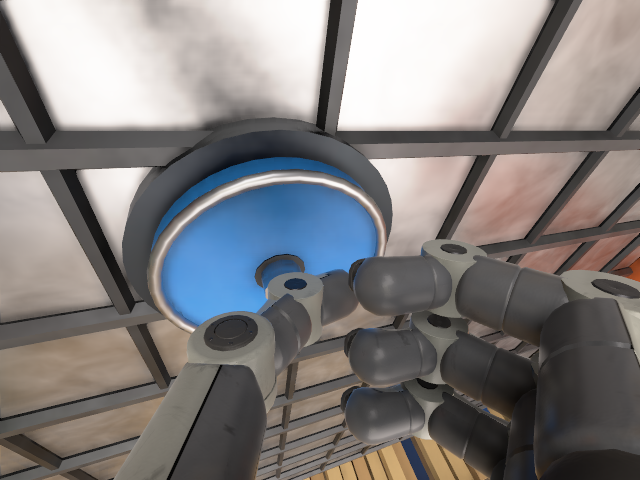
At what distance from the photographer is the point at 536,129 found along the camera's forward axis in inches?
9.48

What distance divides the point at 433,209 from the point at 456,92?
0.101 metres

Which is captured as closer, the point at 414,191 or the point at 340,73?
the point at 340,73

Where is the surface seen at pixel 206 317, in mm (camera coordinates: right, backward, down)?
(-82, -213, 56)

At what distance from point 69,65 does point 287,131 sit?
0.097 metres

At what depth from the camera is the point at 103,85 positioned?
13.4 centimetres

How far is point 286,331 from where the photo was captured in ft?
0.365

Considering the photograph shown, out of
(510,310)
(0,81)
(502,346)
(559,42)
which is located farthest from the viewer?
(502,346)

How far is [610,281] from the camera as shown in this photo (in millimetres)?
80

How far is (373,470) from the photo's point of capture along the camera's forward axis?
2115 millimetres

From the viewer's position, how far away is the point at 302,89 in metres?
0.162

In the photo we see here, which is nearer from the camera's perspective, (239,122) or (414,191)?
(239,122)

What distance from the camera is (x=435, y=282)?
0.095 meters

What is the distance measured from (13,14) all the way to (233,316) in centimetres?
14.2

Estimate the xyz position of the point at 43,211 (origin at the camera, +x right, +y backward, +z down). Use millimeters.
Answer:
(-152, -161, -16)

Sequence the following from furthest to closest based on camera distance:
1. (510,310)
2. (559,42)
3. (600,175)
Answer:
(600,175) > (559,42) > (510,310)

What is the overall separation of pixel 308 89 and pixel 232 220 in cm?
8.4

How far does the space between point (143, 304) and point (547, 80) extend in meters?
0.340

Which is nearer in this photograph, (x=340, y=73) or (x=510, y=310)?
(x=510, y=310)

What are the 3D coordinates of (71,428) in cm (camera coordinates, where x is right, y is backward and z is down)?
(-26.6, -31.5, 20.2)

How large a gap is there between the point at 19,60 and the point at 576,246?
1.908 ft

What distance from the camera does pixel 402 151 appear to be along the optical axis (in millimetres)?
196

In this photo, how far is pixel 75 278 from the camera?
19.5 cm
